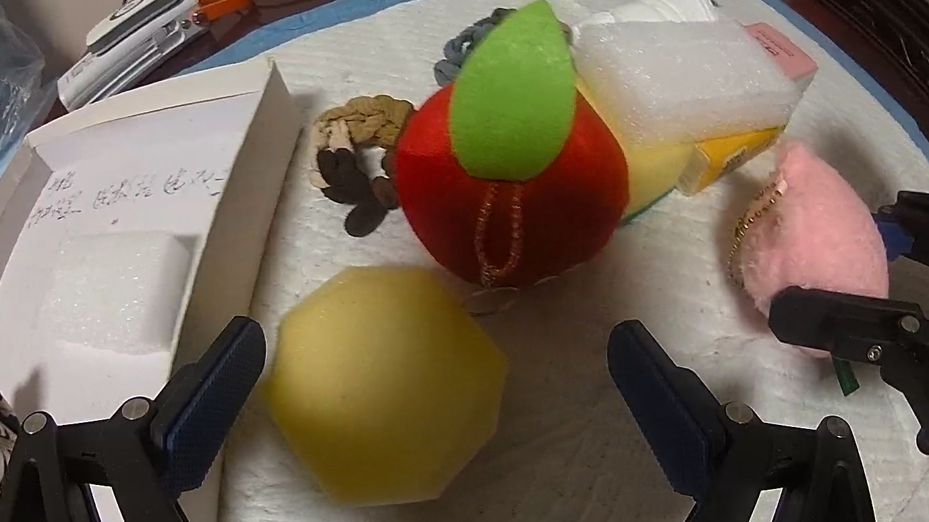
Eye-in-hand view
After turning the image a quarter turn clockwise, would the pink plush at (786, 255) sit above or below the red plush apple at (509, 170)?
=> below
Scanning this photo from top to bottom, which of the pink plush at (786, 255) or the red plush apple at (509, 170) do you reach last?
=> the pink plush
Pushing the pink plush at (786, 255) over toward the red plush apple at (509, 170): left or right, camera view?
=> left
